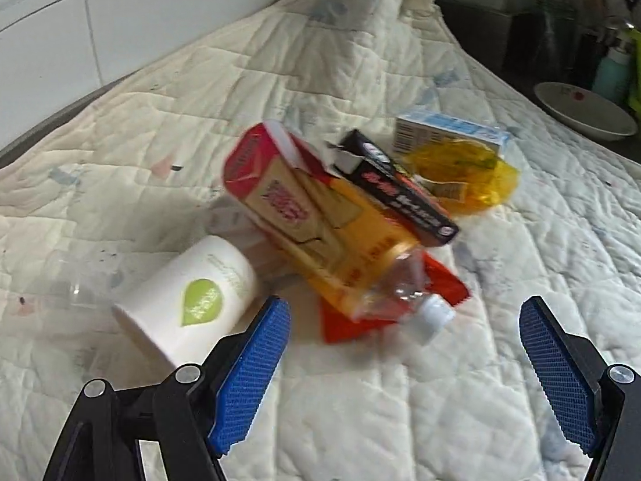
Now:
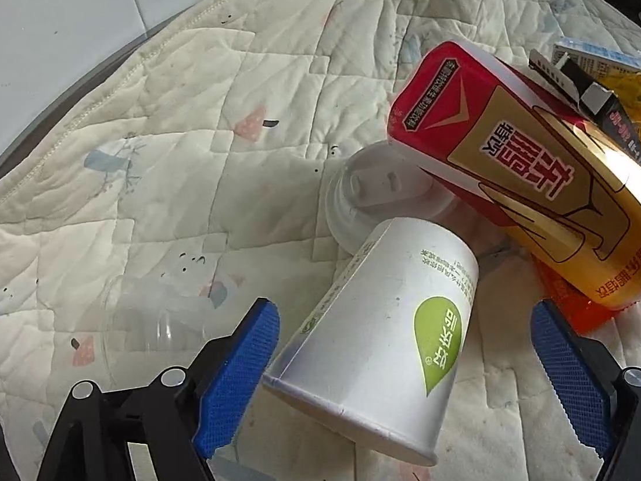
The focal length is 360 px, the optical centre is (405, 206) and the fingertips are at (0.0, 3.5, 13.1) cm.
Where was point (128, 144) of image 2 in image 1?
[80, 168]
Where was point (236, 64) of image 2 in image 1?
[159, 121]
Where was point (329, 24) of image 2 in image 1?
[231, 94]
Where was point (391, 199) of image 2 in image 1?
[231, 229]
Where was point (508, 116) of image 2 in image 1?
[278, 174]
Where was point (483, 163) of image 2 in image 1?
[261, 205]
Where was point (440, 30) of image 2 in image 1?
[315, 104]
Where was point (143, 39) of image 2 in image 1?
[99, 92]
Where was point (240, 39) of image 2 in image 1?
[163, 102]
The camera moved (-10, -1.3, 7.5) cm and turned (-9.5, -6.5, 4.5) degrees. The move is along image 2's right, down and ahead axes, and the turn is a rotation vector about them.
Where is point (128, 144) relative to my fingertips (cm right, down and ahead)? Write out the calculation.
In image 1: (80, 168)
Lens distortion: too large to triangulate
Estimated depth ≈ 18.5 cm
Right of the camera ≈ -18.5 cm
Down from the camera ≈ -4.2 cm
From the fingertips = (right, down, depth) − fingertips = (-18.5, -4.2, 18.5) − (0.0, 3.5, 13.1) = (-18.5, -7.7, 5.4) cm
Would the fingertips close on that exact spot? no
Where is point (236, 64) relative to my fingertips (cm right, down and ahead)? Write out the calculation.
In image 1: (159, 121)
Lens distortion: too large to triangulate
Estimated depth ≈ 23.4 cm
Right of the camera ≈ -12.7 cm
Down from the camera ≈ -10.7 cm
From the fingertips = (right, down, depth) − fingertips = (-12.7, -10.7, 23.4) − (0.0, 3.5, 13.1) = (-12.7, -14.2, 10.3) cm
Would the fingertips close on that exact spot? no
